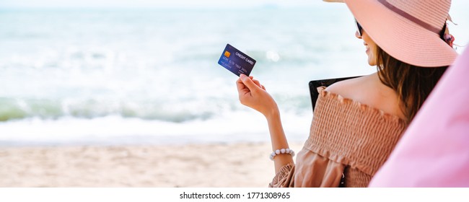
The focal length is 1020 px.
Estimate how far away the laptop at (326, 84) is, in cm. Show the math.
Edge pixels: (312, 110), (360, 76)
Physical size ≈ 14.5 cm
Size in the image = √((360 - 312)² + (110 - 76)²) = 59 px
Depth = focal length · physical size / size in the image = 1020 · 14.5 / 59 = 250.7 cm
